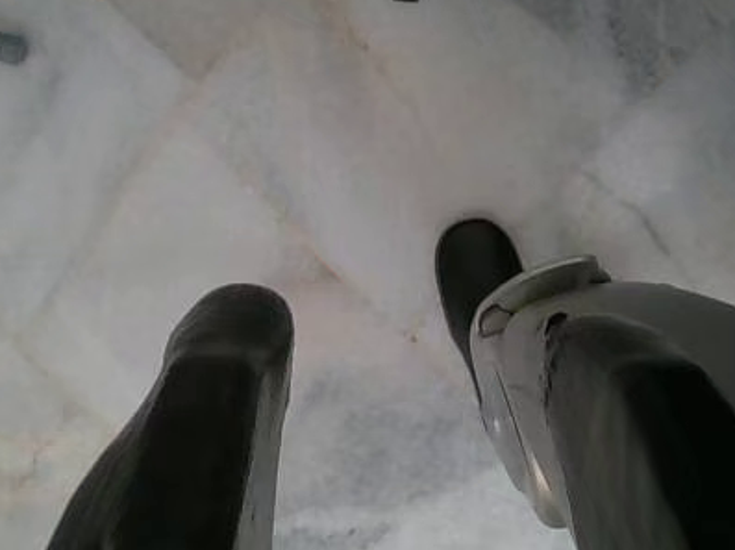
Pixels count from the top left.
How far is pixel <600, 102> from me, looking through this camera in inches? Leave out the unit. 24
What depth would a depth sensor at the camera report for pixel <199, 93> in inches? Leave out the unit. 25
I'm wondering how far pixel <47, 421> is from pixel <89, 302>. Report lengths in inches. Leave out the unit. 5
In the actual world, pixel <199, 93> is how far from pixel <600, 102> in inches? Leave out the unit. 13
How far away from the viewer does pixel <23, 495> sit in inches? Leave out the unit. 28
i need the depth for pixel <108, 382>
Report lengths in inches. Leave out the unit. 27
Give me the range from the camera to pixel <89, 302>. Report lengths in inches. Leave out the unit. 27
